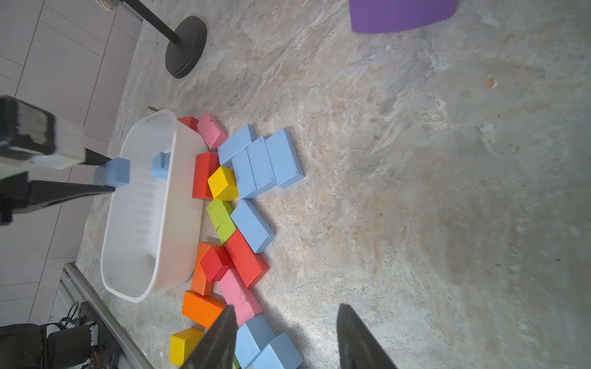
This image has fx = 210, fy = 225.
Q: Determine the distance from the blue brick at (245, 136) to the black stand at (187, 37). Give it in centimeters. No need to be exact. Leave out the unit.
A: 28
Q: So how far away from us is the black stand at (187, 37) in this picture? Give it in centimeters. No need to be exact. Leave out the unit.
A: 40
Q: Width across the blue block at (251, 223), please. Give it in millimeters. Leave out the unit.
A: 33
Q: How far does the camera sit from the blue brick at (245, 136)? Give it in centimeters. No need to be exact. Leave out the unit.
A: 28
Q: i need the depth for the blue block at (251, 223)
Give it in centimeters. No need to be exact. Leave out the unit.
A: 25
